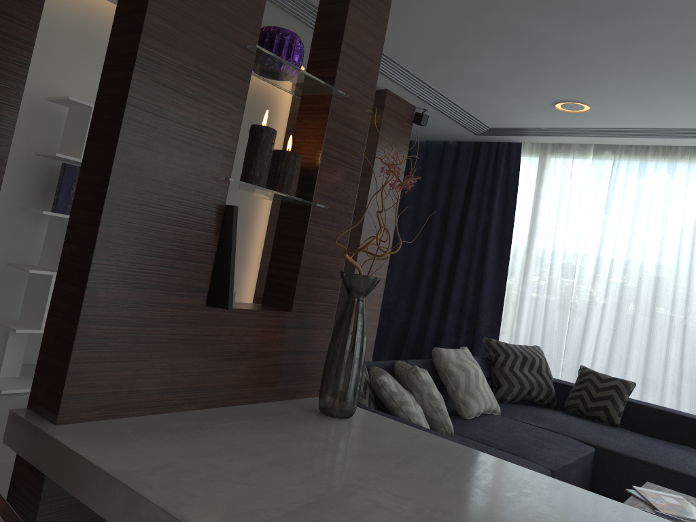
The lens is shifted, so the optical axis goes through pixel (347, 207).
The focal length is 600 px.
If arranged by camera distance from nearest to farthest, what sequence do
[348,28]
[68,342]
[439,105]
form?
[68,342], [348,28], [439,105]

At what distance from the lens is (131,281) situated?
44.3 inches

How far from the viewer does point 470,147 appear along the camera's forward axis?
6.13m

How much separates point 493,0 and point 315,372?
7.32 feet

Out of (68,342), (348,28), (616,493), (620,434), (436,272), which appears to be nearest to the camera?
(68,342)

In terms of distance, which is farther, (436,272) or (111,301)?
(436,272)

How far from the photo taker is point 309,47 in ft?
13.8

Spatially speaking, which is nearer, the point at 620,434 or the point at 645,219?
the point at 620,434

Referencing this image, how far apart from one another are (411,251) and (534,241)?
129 centimetres

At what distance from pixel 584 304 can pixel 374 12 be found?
4.41 metres

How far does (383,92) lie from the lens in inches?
191

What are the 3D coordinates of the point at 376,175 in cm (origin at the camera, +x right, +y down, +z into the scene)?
(23, -26, 482)

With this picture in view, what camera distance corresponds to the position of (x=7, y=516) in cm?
75

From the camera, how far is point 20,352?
151 inches

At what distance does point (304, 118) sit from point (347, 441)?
80cm

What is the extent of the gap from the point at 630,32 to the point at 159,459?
307 cm

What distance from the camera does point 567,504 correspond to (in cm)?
110

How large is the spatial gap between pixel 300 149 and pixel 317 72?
209mm

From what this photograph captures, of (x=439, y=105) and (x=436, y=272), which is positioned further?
(x=436, y=272)

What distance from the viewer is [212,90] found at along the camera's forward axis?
123 centimetres

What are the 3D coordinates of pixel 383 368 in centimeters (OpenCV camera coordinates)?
(20, 91, 338)

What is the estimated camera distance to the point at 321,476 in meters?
1.02

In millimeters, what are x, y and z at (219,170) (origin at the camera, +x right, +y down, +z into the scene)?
(-272, -77, 1266)
